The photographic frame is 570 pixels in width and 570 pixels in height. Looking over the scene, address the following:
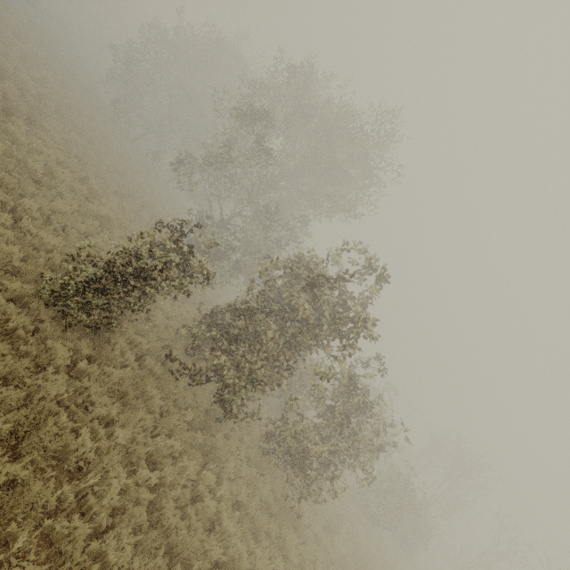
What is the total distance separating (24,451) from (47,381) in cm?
142

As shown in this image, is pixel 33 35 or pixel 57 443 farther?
pixel 33 35

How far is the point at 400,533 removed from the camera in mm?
21594

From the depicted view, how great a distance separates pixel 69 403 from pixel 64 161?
1181 cm

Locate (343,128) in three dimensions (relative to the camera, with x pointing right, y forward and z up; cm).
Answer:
(386, 1886, 1034)

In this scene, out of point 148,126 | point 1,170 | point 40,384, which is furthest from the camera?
point 148,126

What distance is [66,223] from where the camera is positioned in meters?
9.88

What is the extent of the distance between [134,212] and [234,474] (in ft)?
51.8

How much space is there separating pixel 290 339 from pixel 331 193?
43.8 feet

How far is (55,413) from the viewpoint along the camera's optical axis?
529 cm

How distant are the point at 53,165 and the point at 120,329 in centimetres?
770

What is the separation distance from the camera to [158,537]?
5453 millimetres

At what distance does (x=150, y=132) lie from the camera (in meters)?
34.8

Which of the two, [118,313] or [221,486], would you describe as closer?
[118,313]

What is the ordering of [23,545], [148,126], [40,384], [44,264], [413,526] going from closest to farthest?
1. [23,545]
2. [40,384]
3. [44,264]
4. [413,526]
5. [148,126]

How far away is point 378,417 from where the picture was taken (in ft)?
38.7

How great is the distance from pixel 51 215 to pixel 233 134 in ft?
33.0

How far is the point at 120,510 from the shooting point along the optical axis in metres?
5.45

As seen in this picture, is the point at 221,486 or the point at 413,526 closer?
the point at 221,486

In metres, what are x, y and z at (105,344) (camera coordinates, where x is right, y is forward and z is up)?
(-4.47, 7.09, -1.47)

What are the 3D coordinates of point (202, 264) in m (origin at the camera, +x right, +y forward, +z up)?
(-2.48, 8.59, 0.63)
